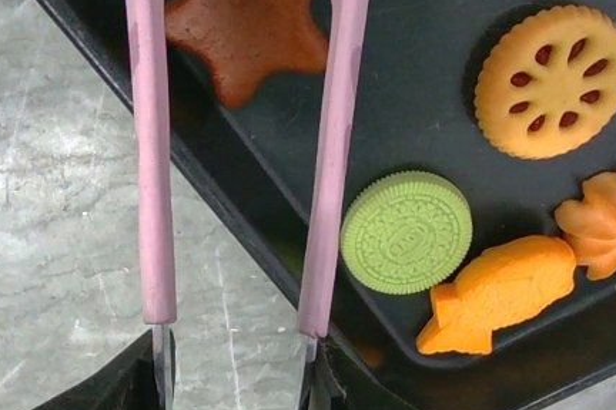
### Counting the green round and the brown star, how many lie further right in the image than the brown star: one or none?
one

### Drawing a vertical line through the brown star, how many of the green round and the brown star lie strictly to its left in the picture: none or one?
none

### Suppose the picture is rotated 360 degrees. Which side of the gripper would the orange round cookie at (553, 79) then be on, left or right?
right

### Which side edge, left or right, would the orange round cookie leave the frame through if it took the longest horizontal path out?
left

